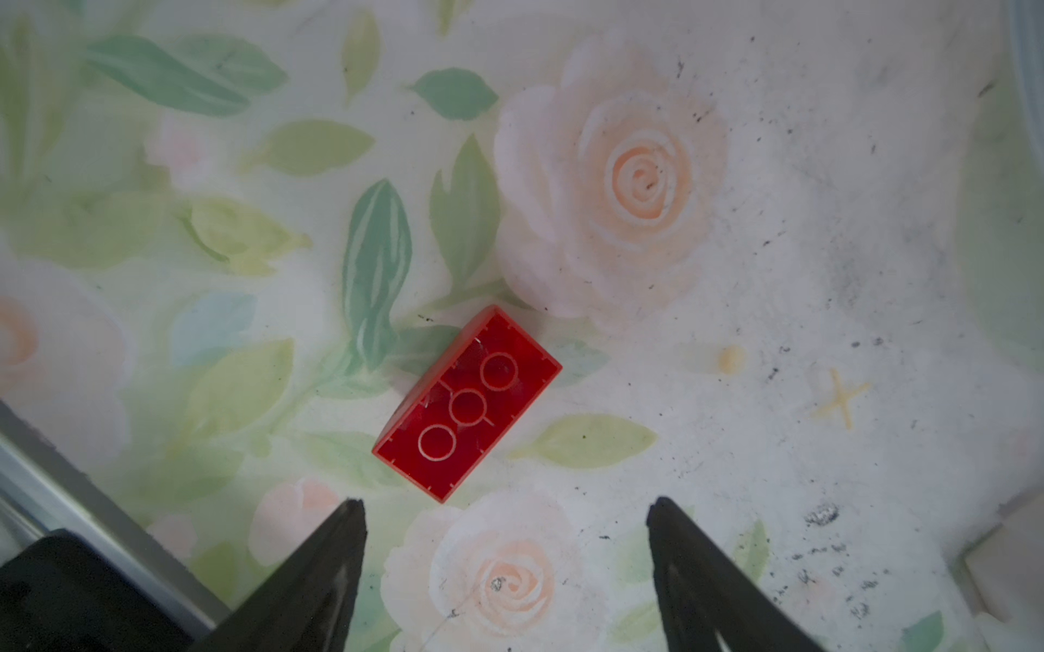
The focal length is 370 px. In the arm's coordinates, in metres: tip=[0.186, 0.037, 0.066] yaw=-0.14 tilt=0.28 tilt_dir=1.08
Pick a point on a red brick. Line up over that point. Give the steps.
Red brick: at (468, 403)
Going straight down, the gripper lands at: (501, 448)
Gap right in the picture ≈ -0.011 m
Gap up in the picture ≈ 0.016 m
Picture right, in the arm's axes = (cos(yaw), sin(yaw)) = (cos(-0.14), sin(-0.14)) = (0.990, -0.140)
Picture up, in the arm's axes = (-sin(yaw), cos(yaw)) = (0.140, 0.990)
Move = gap right * picture right + gap up * picture up = -0.011 * (0.990, -0.140) + 0.016 * (0.140, 0.990) = (-0.009, 0.017) m
New position = tip + move = (0.186, 0.037) + (-0.009, 0.017) = (0.177, 0.054) m
Distance to move = sqrt((-0.009)^2 + 0.017^2) = 0.019 m
Lined up before the move (within 0.02 m)? 0.019 < 0.02, so yes
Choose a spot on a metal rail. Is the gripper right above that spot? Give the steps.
Metal rail: at (85, 490)
Going straight down, the gripper lands at: (501, 448)
Gap right in the picture ≈ -0.155 m
Gap up in the picture ≈ -0.019 m
Picture right, in the arm's axes = (cos(yaw), sin(yaw)) = (cos(-0.14), sin(-0.14)) = (0.990, -0.140)
Picture up, in the arm's axes = (-sin(yaw), cos(yaw)) = (0.140, 0.990)
Move = gap right * picture right + gap up * picture up = -0.155 * (0.990, -0.140) + (-0.019) * (0.140, 0.990) = (-0.156, 0.003) m
New position = tip + move = (0.186, 0.037) + (-0.156, 0.003) = (0.030, 0.040) m
Distance to move = sqrt((-0.156)^2 + 0.003^2) = 0.156 m
Lined up (within 0.02 m)? 0.156 >= 0.02, so no
